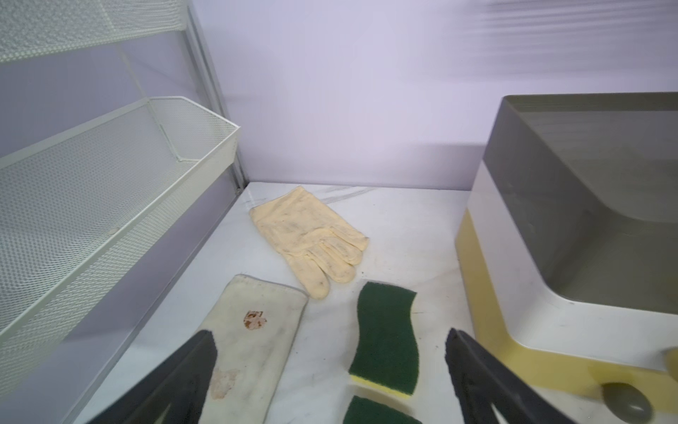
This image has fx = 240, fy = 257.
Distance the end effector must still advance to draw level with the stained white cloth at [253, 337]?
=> 14.1 centimeters
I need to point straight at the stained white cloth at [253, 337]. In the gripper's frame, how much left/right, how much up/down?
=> left by 10.3 centimeters and down by 18.8 centimeters
